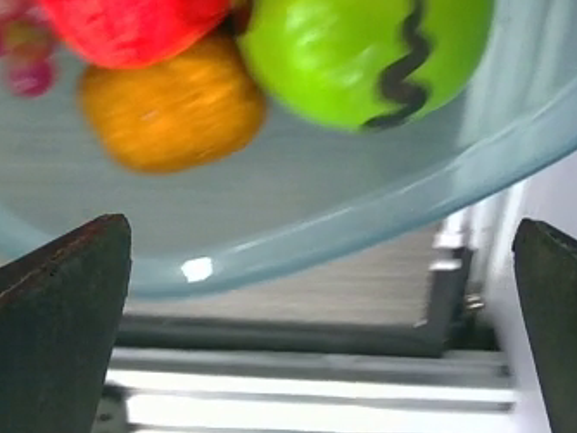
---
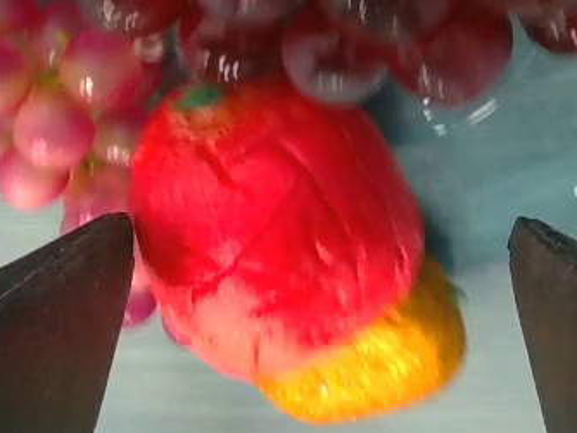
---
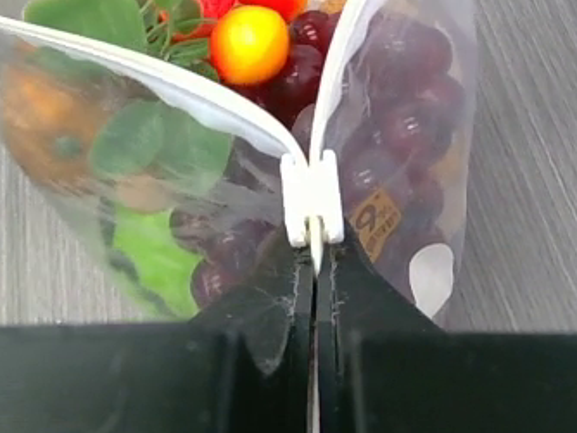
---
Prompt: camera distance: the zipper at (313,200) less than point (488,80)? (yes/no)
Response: yes

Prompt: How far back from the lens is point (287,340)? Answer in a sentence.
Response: By my estimate, point (287,340) is 8.1 cm from the camera.

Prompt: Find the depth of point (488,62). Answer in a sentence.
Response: The photo places point (488,62) at a depth of 39.2 cm.

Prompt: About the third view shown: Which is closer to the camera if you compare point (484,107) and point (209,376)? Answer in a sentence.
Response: Of point (484,107) and point (209,376), the camera is closer to point (209,376).

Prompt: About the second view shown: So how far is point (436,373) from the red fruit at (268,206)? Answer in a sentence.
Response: The estimated distance from the red fruit at (268,206) to point (436,373) is 8.1 cm.

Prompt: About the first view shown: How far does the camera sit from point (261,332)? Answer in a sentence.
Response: Point (261,332) appears at a camera distance of 36.8 cm.

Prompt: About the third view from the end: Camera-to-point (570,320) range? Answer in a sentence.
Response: The depth of point (570,320) is 11.3 cm.

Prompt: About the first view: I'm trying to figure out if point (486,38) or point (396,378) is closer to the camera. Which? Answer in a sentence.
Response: For point (486,38) versus point (396,378), closer to the camera is point (486,38).

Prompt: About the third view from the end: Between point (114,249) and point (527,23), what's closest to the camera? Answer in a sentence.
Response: From the camera's viewpoint, the closer of point (114,249) and point (527,23) is point (114,249).

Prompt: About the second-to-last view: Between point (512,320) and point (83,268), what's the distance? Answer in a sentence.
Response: The estimated distance from point (83,268) to point (512,320) is 15.6 cm.

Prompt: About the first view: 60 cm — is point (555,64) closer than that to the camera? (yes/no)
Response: yes

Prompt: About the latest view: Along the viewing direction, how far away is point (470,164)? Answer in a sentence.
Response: The range from the camera to point (470,164) is 36.8 cm.

